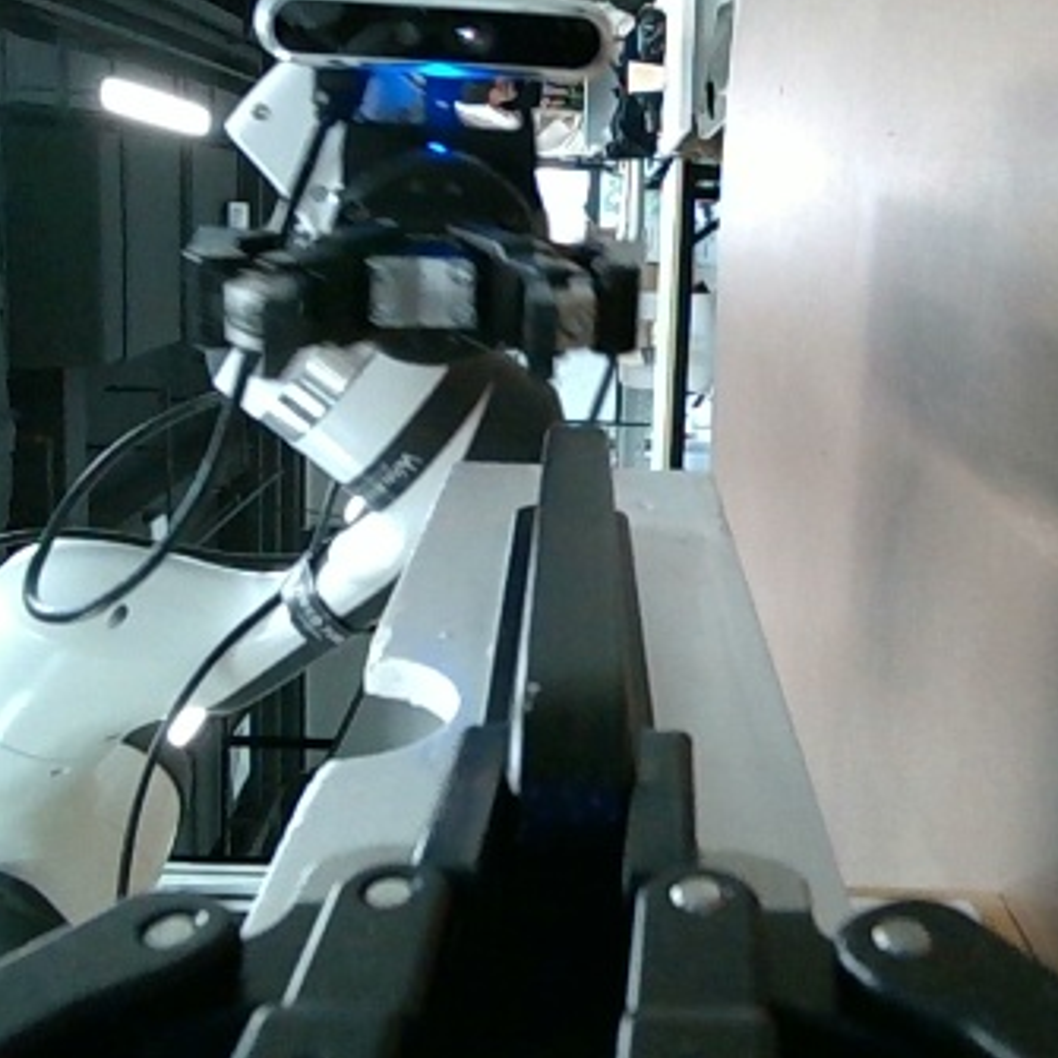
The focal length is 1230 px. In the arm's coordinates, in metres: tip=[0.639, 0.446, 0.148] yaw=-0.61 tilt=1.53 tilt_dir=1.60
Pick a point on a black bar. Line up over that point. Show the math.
Black bar: at (576, 607)
Where the gripper would land: (581, 803)
Error right in the picture: about -0.005 m
Error up in the picture: about 0.035 m
Picture right, in the arm's axes = (cos(yaw), sin(yaw)) = (cos(-0.61), sin(-0.61)) = (0.820, -0.573)
Picture up, in the arm's axes = (-sin(yaw), cos(yaw)) = (0.573, 0.820)
Move = error right * picture right + error up * picture up = -0.005 * (0.820, -0.573) + 0.035 * (0.573, 0.820) = (0.016, 0.032) m
New position = tip + move = (0.639, 0.446) + (0.016, 0.032) = (0.655, 0.478) m
Distance to move = sqrt(0.016^2 + 0.032^2) = 0.036 m
Lined up before the move (within 0.02 m)? 0.036 >= 0.02, so no
